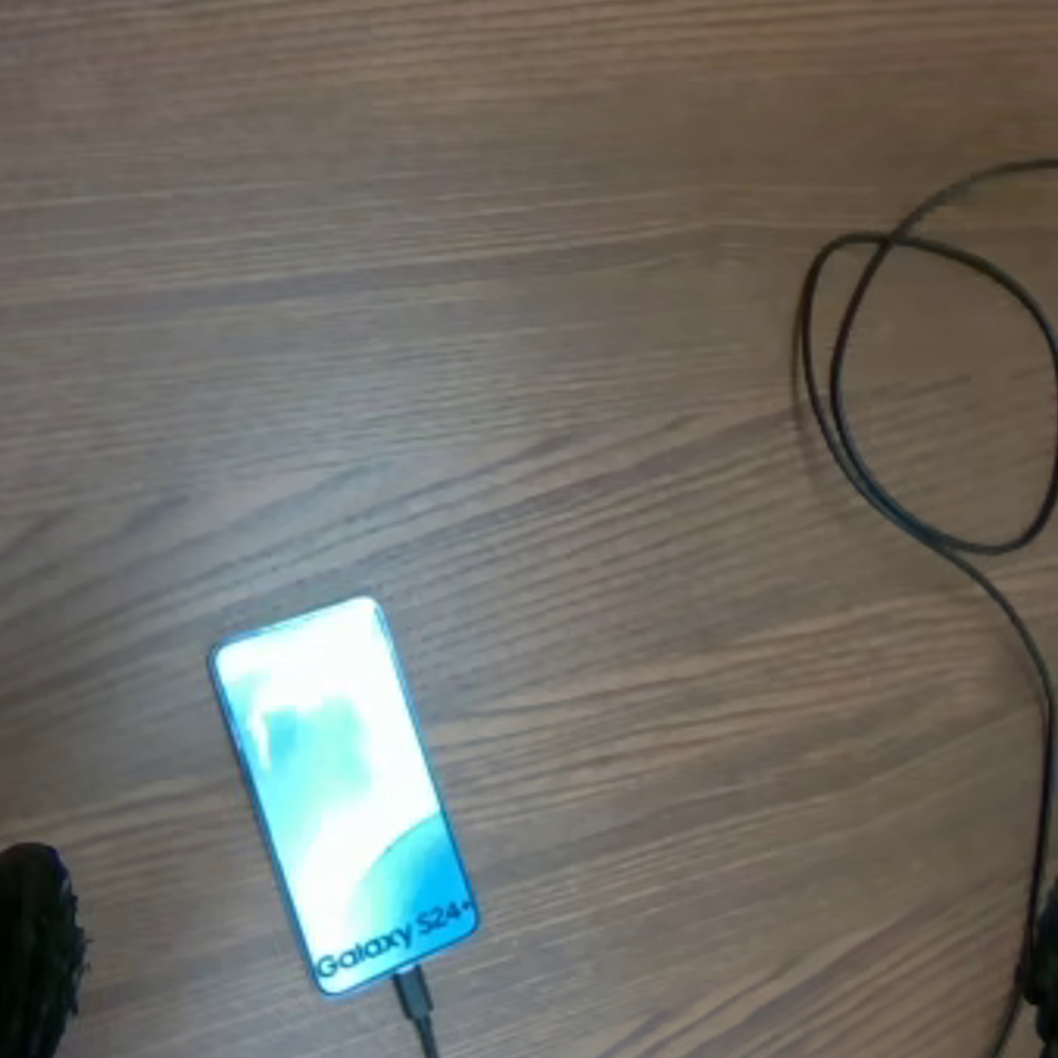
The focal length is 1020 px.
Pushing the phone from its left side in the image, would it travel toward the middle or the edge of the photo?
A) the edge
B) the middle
B
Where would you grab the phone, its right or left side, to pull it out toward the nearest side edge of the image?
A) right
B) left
B
